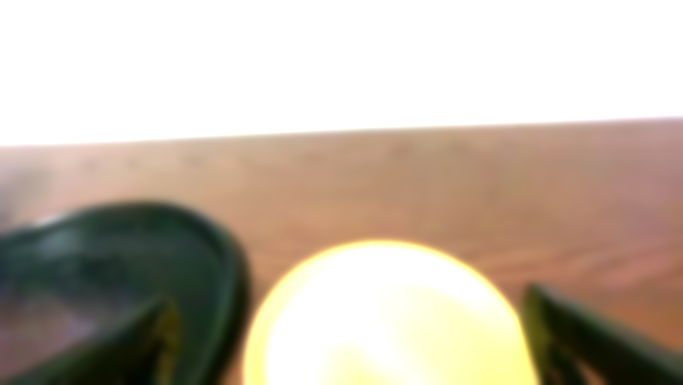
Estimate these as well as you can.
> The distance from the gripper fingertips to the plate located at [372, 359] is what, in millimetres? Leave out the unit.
170
